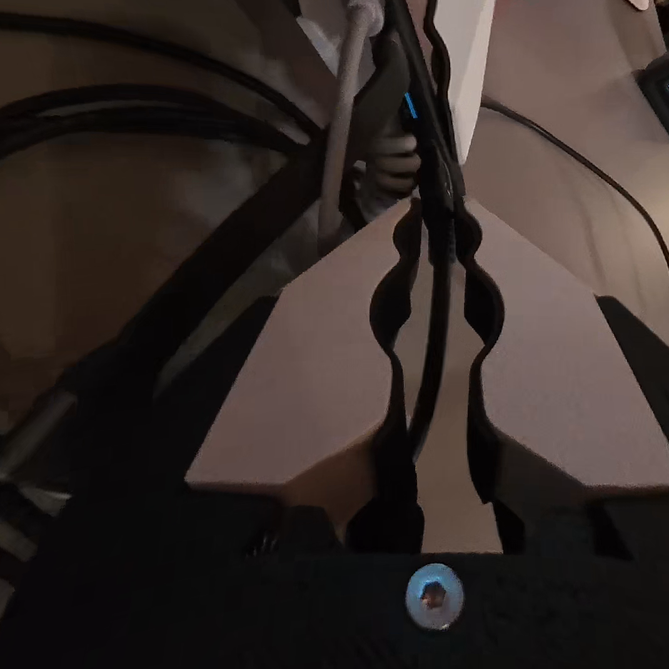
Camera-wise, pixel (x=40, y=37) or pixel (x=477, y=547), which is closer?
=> Of pixel (x=40, y=37) and pixel (x=477, y=547), the one in front from the camera's view is pixel (x=40, y=37).
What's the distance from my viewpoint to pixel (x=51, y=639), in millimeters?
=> Relative to the camera, pixel (x=51, y=639) sits at a depth of 64 millimeters.
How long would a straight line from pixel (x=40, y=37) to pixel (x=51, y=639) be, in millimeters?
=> The direct distance between pixel (x=40, y=37) and pixel (x=51, y=639) works out to 182 millimeters.
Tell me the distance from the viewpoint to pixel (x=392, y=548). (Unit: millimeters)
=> The distance from the camera to pixel (x=392, y=548) is 203 millimeters.
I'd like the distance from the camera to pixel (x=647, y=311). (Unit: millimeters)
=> The camera sees pixel (x=647, y=311) at a depth of 323 millimeters.
